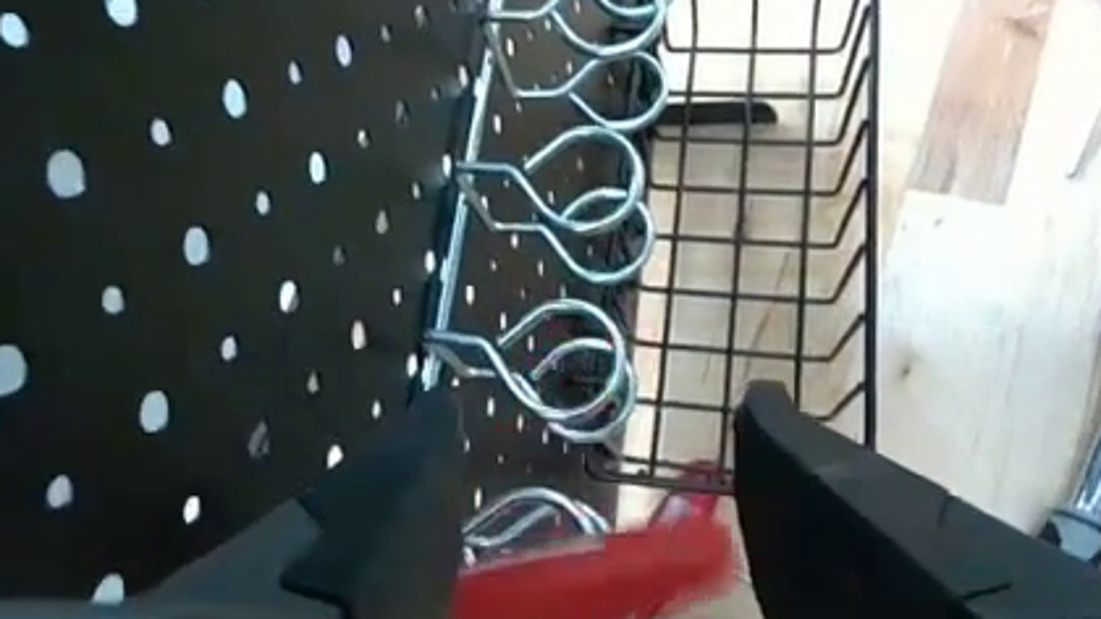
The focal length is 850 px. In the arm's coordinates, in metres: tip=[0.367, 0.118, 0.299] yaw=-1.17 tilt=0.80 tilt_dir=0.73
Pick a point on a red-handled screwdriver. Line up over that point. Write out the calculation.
Red-handled screwdriver: at (588, 565)
Where the gripper would land: (768, 577)
Gap right in the picture ≈ -0.011 m
Gap up in the picture ≈ -0.014 m
Picture right, in the arm's axes = (cos(yaw), sin(yaw)) = (cos(-1.17), sin(-1.17)) = (0.390, -0.921)
Picture up, in the arm's axes = (-sin(yaw), cos(yaw)) = (0.921, 0.390)
Move = gap right · picture right + gap up · picture up = -0.011 · (0.390, -0.921) + (-0.014) · (0.921, 0.390) = (-0.017, 0.005) m
Goal = tip + move = (0.367, 0.118) + (-0.017, 0.005) = (0.350, 0.123) m
Length of the move = √((-0.017)² + 0.005²) = 0.018 m
Already lined up (within 0.02 m)? 0.018 < 0.02, so yes
